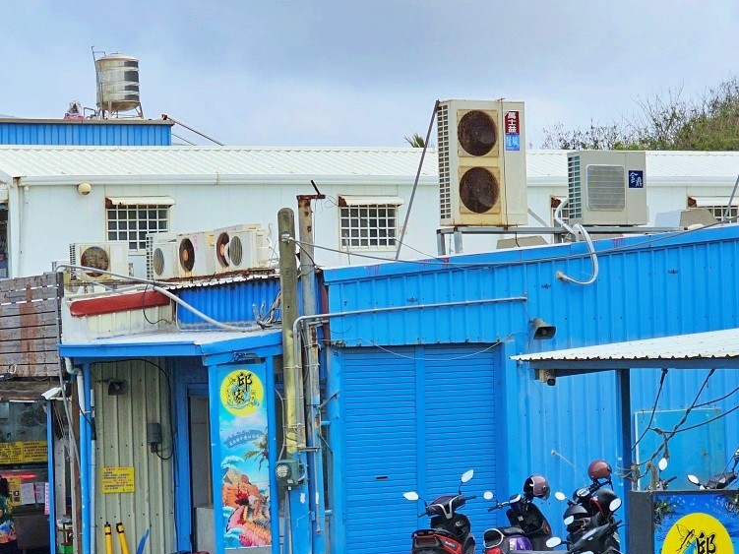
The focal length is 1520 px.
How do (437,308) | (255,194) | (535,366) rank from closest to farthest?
(535,366), (437,308), (255,194)

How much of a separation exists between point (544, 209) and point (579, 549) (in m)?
13.9

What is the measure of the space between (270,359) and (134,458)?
3708 millimetres

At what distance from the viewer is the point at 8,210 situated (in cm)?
2347

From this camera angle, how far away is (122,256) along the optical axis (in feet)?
69.9

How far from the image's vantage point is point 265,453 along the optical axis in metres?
16.7

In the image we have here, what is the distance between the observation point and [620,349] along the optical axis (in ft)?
47.6

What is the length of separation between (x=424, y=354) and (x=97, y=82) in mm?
19071

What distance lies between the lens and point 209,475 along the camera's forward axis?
64.4 feet

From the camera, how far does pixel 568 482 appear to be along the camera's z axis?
17936mm

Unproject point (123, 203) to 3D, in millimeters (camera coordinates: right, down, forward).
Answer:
(-3903, -1175, 24029)

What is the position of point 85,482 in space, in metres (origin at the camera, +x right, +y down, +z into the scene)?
(-3.54, 2.56, 18.70)

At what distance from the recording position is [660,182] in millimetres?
28068

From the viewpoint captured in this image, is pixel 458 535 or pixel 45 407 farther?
pixel 45 407

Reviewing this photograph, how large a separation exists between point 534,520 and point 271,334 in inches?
137

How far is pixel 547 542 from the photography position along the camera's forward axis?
1608cm

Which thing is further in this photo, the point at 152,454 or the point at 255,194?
the point at 255,194

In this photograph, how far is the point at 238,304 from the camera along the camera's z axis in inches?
736

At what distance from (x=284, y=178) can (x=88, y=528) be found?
8324mm

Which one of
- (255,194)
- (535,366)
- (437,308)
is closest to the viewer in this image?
(535,366)

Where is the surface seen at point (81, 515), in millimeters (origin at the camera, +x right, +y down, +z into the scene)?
(-3655, 3020, 19038)

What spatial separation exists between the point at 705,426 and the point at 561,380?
8.00 ft
